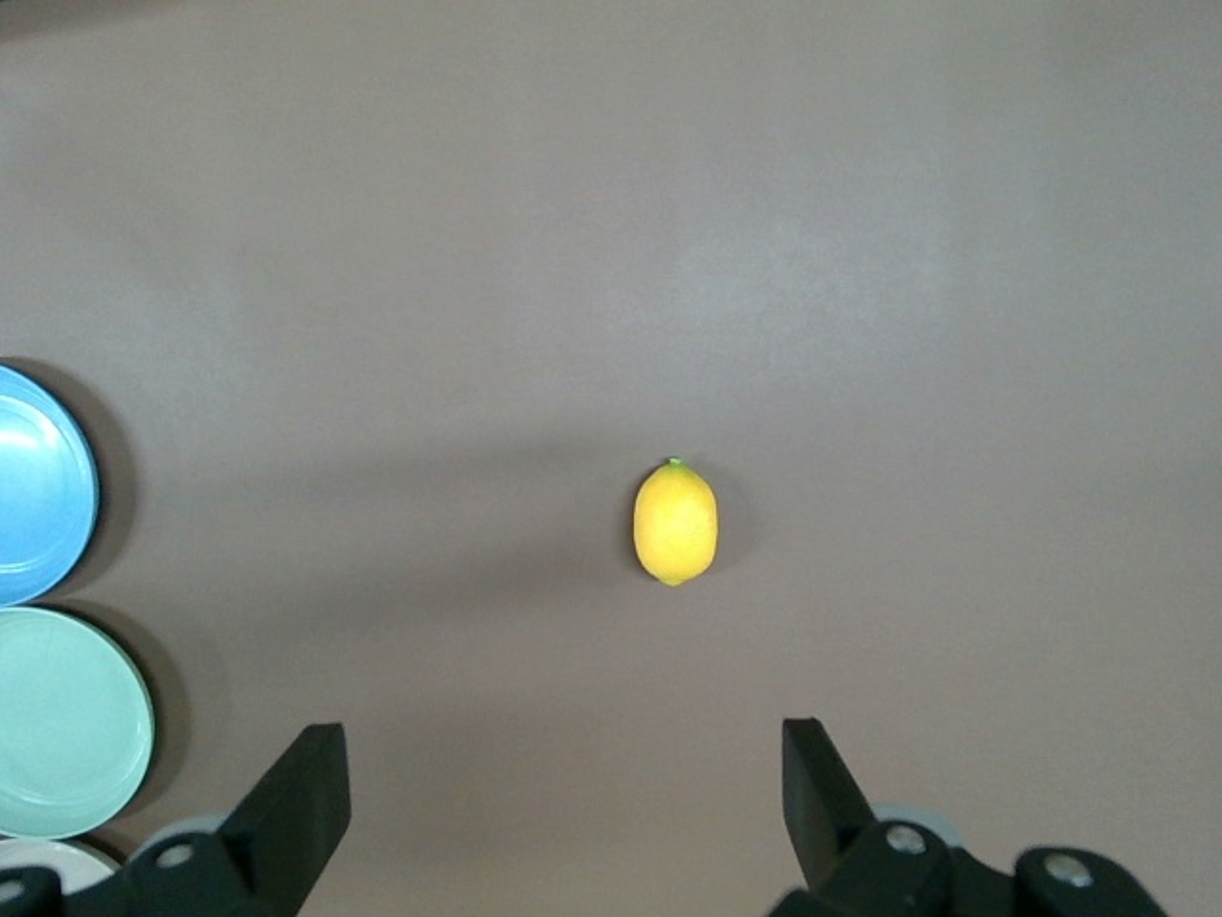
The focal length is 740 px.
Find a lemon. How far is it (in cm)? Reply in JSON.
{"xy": [676, 505], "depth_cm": 52.1}
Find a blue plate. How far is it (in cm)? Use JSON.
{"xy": [48, 472], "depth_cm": 56.9}
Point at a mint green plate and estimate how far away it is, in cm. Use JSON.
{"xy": [73, 696], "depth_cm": 59.8}
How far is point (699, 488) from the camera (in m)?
0.53
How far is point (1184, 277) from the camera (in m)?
0.54
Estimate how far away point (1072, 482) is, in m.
0.56
